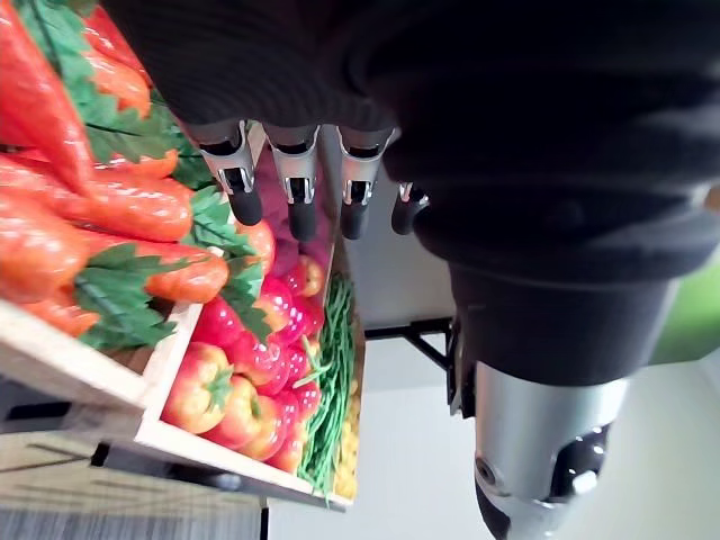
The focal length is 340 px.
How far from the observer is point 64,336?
5.69 inches

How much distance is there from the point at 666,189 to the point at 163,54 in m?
0.09

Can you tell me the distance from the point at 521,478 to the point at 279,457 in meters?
0.41

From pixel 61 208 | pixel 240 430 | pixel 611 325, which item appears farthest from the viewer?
pixel 240 430

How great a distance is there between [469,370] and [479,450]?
26 millimetres

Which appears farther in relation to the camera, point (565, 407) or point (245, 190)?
point (245, 190)

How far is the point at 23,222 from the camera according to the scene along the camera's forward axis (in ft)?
0.42

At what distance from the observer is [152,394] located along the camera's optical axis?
0.609 feet

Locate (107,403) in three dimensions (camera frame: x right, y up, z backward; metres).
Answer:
(-0.130, -0.061, -0.172)

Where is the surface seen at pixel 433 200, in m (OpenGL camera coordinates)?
(0.013, 0.015, -0.065)

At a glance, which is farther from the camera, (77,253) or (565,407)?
(77,253)

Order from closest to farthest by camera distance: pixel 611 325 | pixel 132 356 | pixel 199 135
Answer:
1. pixel 611 325
2. pixel 199 135
3. pixel 132 356

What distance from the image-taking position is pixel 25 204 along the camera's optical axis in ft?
0.42

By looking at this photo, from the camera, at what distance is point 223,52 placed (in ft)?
0.20

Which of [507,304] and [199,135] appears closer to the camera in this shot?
[507,304]

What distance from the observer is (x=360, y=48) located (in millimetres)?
54

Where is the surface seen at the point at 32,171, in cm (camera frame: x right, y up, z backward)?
(-13.1, 4.3, -13.3)

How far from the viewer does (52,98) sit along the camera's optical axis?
0.14 metres

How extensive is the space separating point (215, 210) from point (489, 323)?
20.9 centimetres

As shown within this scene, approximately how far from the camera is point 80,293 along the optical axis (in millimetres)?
151

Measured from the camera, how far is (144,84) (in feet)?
0.62

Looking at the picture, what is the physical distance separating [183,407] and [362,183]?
186 mm

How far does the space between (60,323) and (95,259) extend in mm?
30
